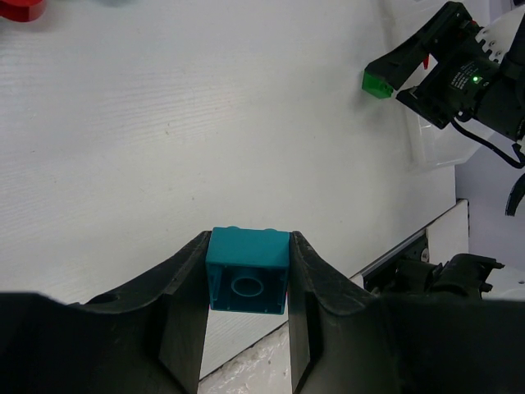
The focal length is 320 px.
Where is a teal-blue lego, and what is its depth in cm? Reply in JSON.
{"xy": [247, 260], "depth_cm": 12.1}
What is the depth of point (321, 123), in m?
0.414
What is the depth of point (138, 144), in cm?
28.1
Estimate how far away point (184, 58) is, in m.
0.299
